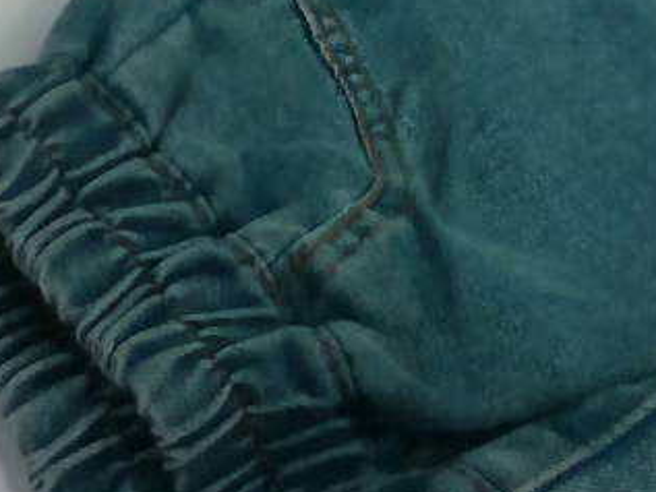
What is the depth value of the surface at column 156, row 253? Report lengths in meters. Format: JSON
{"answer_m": 0.267}

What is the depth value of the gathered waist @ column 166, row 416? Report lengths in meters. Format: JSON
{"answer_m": 0.241}

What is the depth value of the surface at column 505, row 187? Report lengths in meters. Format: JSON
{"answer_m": 0.324}

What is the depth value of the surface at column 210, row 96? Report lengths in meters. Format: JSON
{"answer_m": 0.304}

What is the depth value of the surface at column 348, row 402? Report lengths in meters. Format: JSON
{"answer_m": 0.258}

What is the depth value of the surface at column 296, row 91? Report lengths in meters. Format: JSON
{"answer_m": 0.316}

